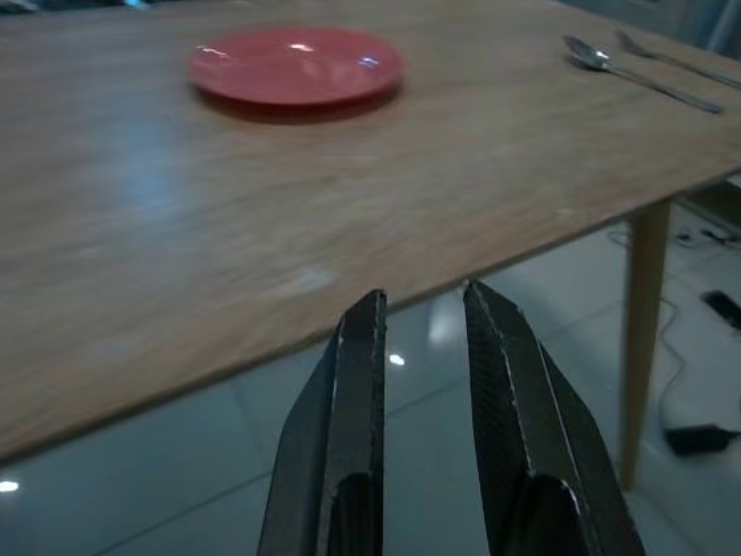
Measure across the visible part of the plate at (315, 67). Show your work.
True size: about 19.8 cm
Opposite edges: (190, 67), (402, 67)
Size in pixels = 402 - 190 = 212 px
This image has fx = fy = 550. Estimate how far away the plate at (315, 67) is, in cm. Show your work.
Distance from the camera = focal length * true size / size in pixels = 550 * 19.8 / 212 = 51.4 cm
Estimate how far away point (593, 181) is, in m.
0.384
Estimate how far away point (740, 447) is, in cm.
97.5
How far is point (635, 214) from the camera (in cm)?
36.0
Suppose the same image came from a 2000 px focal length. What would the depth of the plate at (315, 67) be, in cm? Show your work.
Distance from the camera = focal length * true size / size in pixels = 2000 * 19.8 / 212 = 186.8 cm
